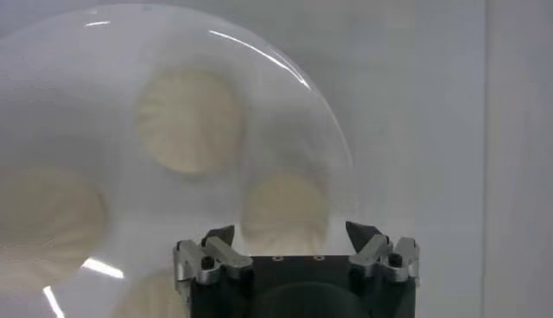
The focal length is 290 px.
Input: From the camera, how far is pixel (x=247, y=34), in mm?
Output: about 246 mm
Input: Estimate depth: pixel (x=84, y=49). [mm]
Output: about 205 mm
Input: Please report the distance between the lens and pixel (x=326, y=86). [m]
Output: about 0.273 m
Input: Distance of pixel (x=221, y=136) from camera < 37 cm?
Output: yes
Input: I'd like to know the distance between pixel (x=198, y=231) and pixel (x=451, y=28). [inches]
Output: about 13.8 in
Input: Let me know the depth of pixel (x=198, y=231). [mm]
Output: about 234 mm
